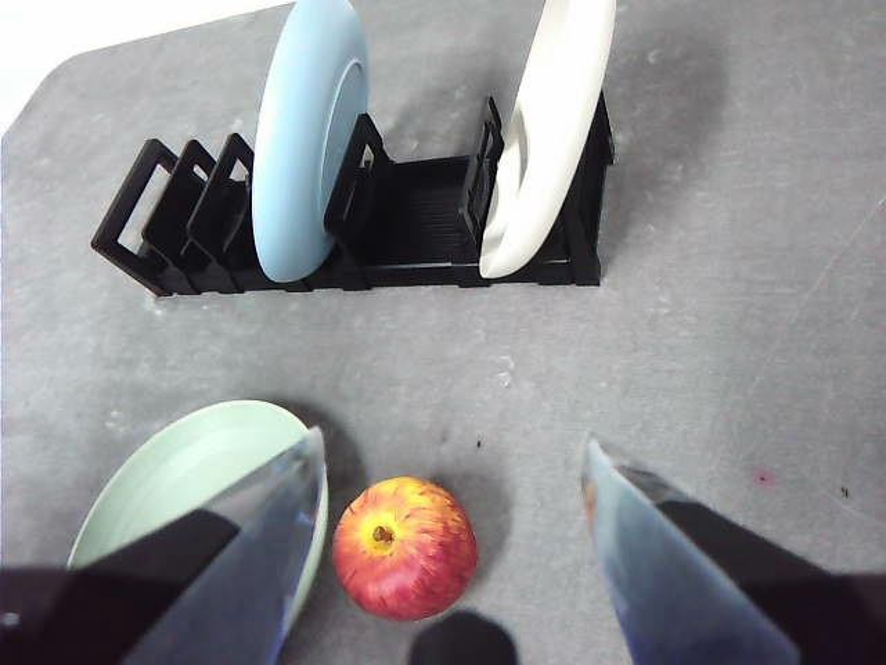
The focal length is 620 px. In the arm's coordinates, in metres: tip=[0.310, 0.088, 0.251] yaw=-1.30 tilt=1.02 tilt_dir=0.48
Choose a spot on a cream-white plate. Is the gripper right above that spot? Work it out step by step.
Cream-white plate: at (555, 126)
Spot straight below the gripper: (595, 638)
Gap right in the image ≈ 0.025 m, after correcting for the viewing angle (in raw pixels, the point is left of the landing spot)
Gap up in the image ≈ 0.185 m
Image right, in the arm's axes = (cos(yaw), sin(yaw)) = (cos(-1.30), sin(-1.30)) = (0.267, -0.964)
Image up, in the arm's axes = (-sin(yaw), cos(yaw)) = (0.964, 0.267)
Move = gap right × image right + gap up × image up = 0.025 × (0.267, -0.964) + 0.185 × (0.964, 0.267) = (0.185, 0.025) m
New position = tip + move = (0.310, 0.088) + (0.185, 0.025) = (0.495, 0.113) m
Length of the move = √(0.185² + 0.025²) = 0.187 m
Lined up (within 0.02 m)? 0.187 ≥ 0.02, so no
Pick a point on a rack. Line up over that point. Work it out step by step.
Rack: at (402, 229)
Spot straight below the gripper: (595, 638)
Gap right in the image ≈ -0.113 m
Gap up in the image ≈ 0.293 m
Image right, in the arm's axes = (cos(yaw), sin(yaw)) = (cos(-1.30), sin(-1.30)) = (0.267, -0.964)
Image up, in the arm's axes = (-sin(yaw), cos(yaw)) = (0.964, 0.267)
Move = gap right × image right + gap up × image up = -0.113 × (0.267, -0.964) + 0.293 × (0.964, 0.267) = (0.252, 0.187) m
New position = tip + move = (0.310, 0.088) + (0.252, 0.187) = (0.562, 0.275) m
Length of the move = √(0.252² + 0.187²) = 0.314 m
Lined up before the move (within 0.02 m)? 0.314 ≥ 0.02, so no
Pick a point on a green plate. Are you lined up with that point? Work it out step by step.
Green plate: at (175, 478)
Spot straight below the gripper: (595, 638)
Gap right in the image ≈ -0.289 m
Gap up in the image ≈ 0.115 m
Image right, in the arm's axes = (cos(yaw), sin(yaw)) = (cos(-1.30), sin(-1.30)) = (0.267, -0.964)
Image up, in the arm's axes = (-sin(yaw), cos(yaw)) = (0.964, 0.267)
Move = gap right × image right + gap up × image up = -0.289 × (0.267, -0.964) + 0.115 × (0.964, 0.267) = (0.034, 0.309) m
New position = tip + move = (0.310, 0.088) + (0.034, 0.309) = (0.344, 0.397) m
Length of the move = √(0.034² + 0.309²) = 0.311 m
Lined up (within 0.02 m)? 0.311 ≥ 0.02, so no
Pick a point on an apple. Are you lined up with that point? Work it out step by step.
Apple: at (404, 546)
Spot straight below the gripper: (595, 638)
Gap right in the image ≈ -0.081 m
Gap up in the image ≈ 0.034 m
Image right, in the arm's axes = (cos(yaw), sin(yaw)) = (cos(-1.30), sin(-1.30)) = (0.267, -0.964)
Image up, in the arm's axes = (-sin(yaw), cos(yaw)) = (0.964, 0.267)
Move = gap right × image right + gap up × image up = -0.081 × (0.267, -0.964) + 0.034 × (0.964, 0.267) = (0.011, 0.087) m
New position = tip + move = (0.310, 0.088) + (0.011, 0.087) = (0.321, 0.175) m
Length of the move = √(0.011² + 0.087²) = 0.088 m
Lined up (within 0.02 m)? 0.088 ≥ 0.02, so no
